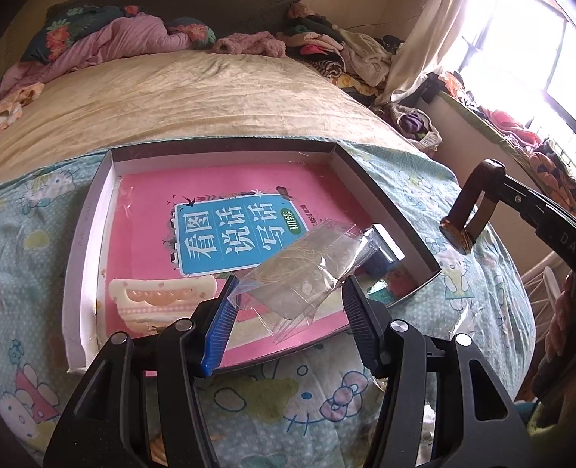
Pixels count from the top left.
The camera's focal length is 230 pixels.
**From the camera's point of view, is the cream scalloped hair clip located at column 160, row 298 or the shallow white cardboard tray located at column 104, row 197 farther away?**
shallow white cardboard tray

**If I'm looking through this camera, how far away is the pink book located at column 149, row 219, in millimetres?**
187

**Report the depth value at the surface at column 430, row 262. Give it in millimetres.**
198

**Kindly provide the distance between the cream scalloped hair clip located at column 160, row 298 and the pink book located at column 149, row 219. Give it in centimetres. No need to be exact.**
10

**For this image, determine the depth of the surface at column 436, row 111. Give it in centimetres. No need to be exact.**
134

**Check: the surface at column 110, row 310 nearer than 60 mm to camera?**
no

